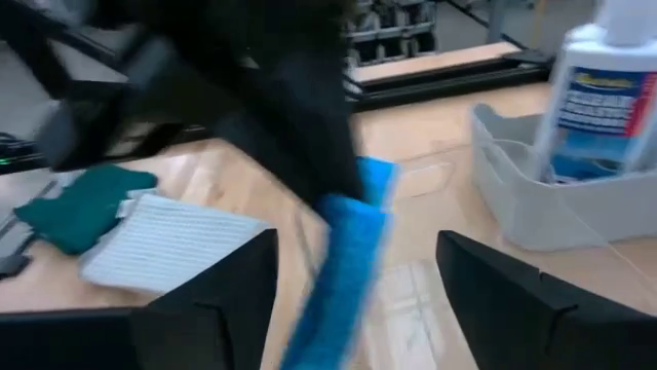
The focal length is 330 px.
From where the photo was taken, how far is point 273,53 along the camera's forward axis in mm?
96

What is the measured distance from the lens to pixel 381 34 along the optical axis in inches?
80.58

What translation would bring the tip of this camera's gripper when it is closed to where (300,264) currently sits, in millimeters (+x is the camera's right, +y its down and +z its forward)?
(-39, 56, 212)

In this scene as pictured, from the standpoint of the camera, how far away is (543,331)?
0.205ft

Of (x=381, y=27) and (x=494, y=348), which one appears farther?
(x=381, y=27)

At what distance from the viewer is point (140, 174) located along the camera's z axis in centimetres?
46.4

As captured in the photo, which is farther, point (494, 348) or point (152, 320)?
point (494, 348)

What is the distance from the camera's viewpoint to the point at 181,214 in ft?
1.249

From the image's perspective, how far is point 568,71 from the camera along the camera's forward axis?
0.232m

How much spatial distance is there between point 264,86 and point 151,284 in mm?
279

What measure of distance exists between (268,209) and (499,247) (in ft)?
0.808

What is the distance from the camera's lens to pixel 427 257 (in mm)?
301

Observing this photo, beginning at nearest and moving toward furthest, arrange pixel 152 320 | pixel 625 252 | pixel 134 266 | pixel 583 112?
pixel 152 320, pixel 583 112, pixel 625 252, pixel 134 266

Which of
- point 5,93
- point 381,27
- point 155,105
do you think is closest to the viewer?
point 155,105

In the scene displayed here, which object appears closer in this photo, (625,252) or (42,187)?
(625,252)

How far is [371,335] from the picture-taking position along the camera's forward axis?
0.841 feet

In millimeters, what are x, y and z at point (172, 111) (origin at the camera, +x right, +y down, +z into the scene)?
(-49, -24, 104)

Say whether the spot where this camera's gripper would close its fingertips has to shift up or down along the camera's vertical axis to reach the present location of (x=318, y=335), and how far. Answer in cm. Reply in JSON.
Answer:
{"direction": "down", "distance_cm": 2.5}

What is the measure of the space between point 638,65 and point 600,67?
1.8 centimetres

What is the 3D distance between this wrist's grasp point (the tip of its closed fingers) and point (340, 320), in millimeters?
25

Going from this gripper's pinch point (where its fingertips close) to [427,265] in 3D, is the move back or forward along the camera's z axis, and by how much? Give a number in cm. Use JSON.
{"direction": "forward", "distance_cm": 18.5}

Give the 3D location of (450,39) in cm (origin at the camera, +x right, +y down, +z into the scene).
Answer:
(102.8, -126.3, 282.7)

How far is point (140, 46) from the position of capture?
102mm

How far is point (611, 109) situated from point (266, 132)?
24.8cm

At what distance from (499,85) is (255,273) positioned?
0.544 m

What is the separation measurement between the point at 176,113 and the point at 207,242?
260 mm

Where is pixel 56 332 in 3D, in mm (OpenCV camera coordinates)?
(-28, 15, 34)
